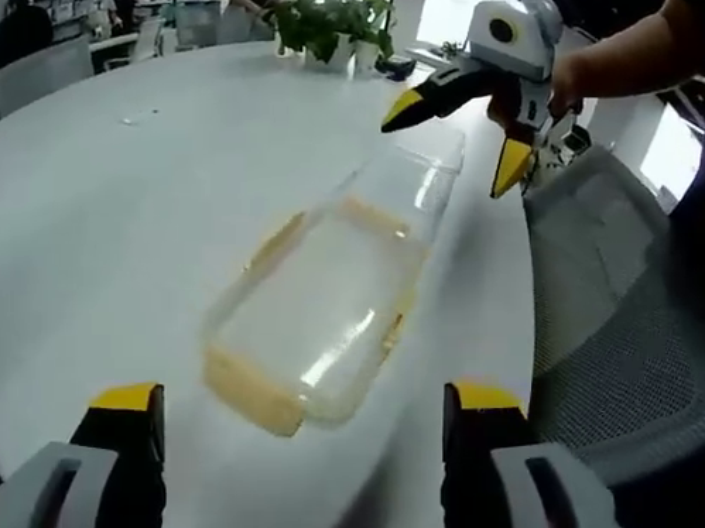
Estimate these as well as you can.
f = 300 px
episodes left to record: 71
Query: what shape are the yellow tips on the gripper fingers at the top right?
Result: pointed, roughly triangular
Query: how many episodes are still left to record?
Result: There are 71 episodes left to record.
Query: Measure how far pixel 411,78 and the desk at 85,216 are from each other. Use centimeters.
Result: approximately 111.0cm
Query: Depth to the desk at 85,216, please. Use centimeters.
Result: approximately 19.8cm
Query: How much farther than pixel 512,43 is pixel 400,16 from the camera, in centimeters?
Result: approximately 375.0cm
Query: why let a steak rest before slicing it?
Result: Resting helps the meat hold on to its juices, so less runs out when you cut it.
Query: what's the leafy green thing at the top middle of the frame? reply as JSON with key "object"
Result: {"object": "potted plant"}
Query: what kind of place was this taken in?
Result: an open office
